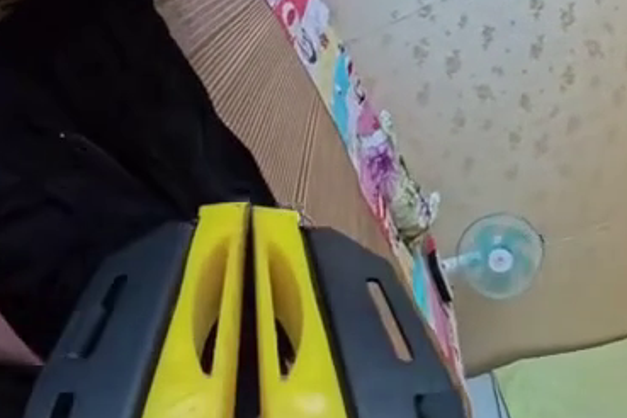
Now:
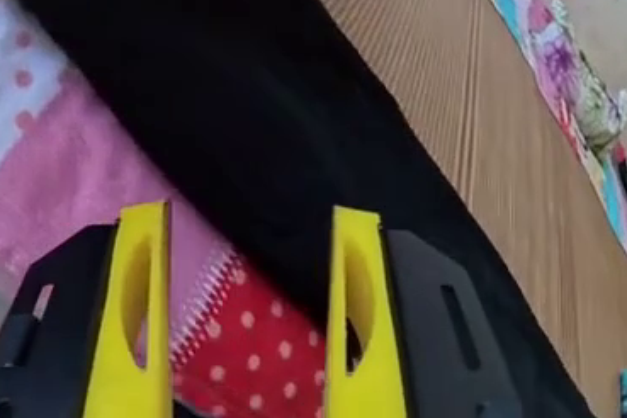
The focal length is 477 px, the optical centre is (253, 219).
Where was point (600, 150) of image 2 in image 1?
[411, 241]
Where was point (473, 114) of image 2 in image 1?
[300, 205]
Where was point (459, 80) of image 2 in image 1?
[292, 177]
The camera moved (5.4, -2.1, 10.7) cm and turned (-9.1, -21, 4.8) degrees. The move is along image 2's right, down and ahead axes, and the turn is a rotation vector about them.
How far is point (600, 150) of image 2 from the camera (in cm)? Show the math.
In image 1: (411, 241)
Lens distortion: too large to triangulate
Depth: about 126.4 cm
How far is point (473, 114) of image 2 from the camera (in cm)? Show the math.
In image 1: (300, 205)
Lens distortion: too large to triangulate
Depth: about 60.2 cm
